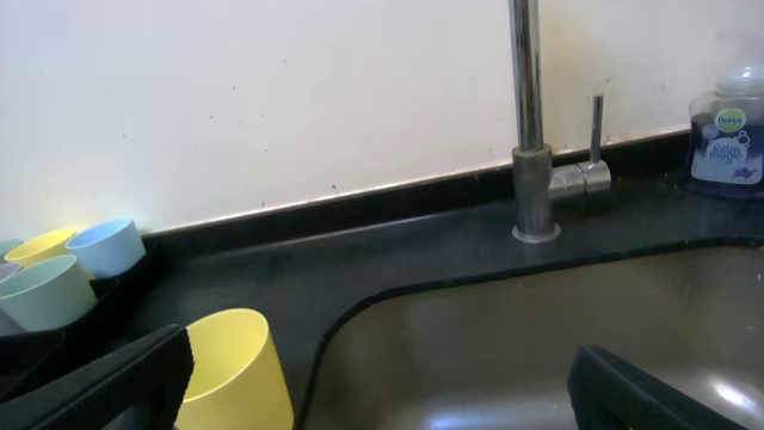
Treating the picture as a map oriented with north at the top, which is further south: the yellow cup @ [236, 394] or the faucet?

the yellow cup

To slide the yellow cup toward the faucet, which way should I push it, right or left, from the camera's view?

right

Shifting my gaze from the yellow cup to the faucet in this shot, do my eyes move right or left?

right

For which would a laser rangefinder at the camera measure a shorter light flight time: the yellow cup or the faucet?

the yellow cup

